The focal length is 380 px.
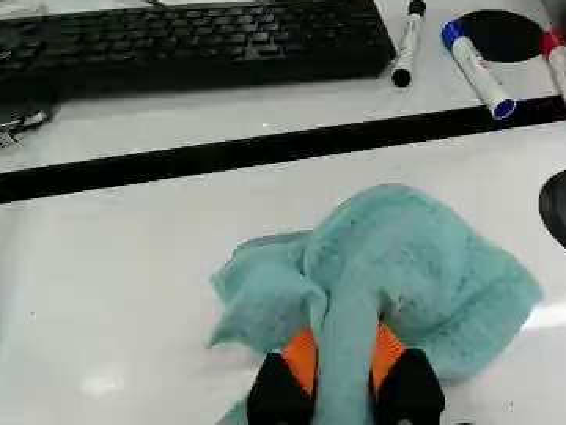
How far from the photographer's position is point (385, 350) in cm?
13.2

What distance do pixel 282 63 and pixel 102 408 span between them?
27.7 cm

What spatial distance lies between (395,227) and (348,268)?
0.101 ft

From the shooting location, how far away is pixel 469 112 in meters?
0.307

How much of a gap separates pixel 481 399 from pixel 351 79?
27.7 centimetres

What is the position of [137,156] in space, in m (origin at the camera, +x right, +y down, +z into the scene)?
(-0.109, -0.040, 0.321)

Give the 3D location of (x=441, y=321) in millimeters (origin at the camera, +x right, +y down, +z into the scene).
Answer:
(76, 52, 167)

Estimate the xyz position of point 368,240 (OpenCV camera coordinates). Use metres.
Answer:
(0.039, 0.013, 0.169)

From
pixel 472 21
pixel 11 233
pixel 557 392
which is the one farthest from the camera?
pixel 472 21

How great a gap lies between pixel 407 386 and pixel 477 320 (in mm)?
79

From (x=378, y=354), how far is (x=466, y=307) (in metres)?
0.071

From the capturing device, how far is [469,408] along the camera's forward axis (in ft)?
0.553

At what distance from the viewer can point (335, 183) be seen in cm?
28.0

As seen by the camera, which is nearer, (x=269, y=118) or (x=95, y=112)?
(x=269, y=118)

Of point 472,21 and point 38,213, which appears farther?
point 472,21

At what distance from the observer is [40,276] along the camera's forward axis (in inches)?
10.40

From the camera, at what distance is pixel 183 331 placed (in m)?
0.223

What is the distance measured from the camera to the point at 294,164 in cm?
29.9

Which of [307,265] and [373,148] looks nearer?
[307,265]

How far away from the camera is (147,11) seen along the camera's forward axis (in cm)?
40.7

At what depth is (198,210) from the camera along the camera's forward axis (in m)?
0.282

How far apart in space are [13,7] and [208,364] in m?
0.494

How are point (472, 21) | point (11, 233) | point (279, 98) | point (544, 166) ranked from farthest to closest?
point (472, 21)
point (279, 98)
point (11, 233)
point (544, 166)
